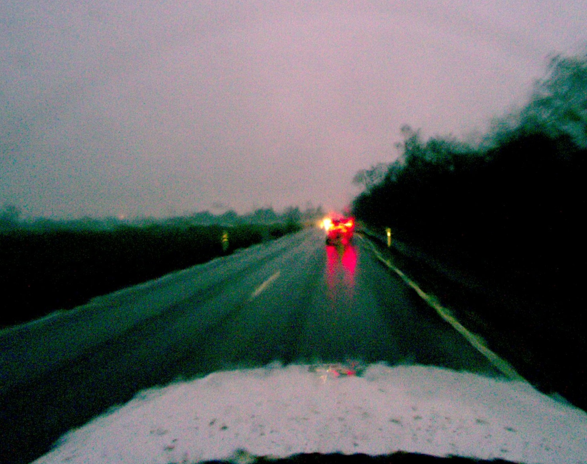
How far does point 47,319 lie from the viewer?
7.37 meters

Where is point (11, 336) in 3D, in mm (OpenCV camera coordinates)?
(-4280, 1573, 6522)

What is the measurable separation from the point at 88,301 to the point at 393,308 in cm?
658

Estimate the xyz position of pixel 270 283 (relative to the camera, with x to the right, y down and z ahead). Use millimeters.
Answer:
(-543, 1234, 9641)

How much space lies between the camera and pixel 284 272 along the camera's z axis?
11.4m

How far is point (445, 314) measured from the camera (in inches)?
241

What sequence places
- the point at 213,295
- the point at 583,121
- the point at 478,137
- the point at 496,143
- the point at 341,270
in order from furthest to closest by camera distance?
1. the point at 341,270
2. the point at 478,137
3. the point at 496,143
4. the point at 583,121
5. the point at 213,295

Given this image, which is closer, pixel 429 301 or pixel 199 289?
pixel 429 301

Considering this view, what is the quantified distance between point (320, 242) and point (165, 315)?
57.4 ft

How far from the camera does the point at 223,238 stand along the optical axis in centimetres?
2128

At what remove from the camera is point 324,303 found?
7086 mm

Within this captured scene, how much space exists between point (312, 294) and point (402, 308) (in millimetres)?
2172

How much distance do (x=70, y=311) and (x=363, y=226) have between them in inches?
706

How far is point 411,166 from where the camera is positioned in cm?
3024

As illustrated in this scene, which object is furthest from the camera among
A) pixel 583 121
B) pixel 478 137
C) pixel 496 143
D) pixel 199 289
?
pixel 478 137

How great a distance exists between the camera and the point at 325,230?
23.9 m

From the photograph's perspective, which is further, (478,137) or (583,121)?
(478,137)

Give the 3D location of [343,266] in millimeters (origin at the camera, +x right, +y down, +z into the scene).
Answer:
(3096, 2079, 23719)

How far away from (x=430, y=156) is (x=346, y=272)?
12.0 m

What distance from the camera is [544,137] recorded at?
1213 centimetres

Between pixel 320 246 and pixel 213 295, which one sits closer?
pixel 213 295

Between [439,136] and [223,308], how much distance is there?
96.7 feet

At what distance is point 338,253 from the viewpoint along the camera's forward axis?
77.6 ft
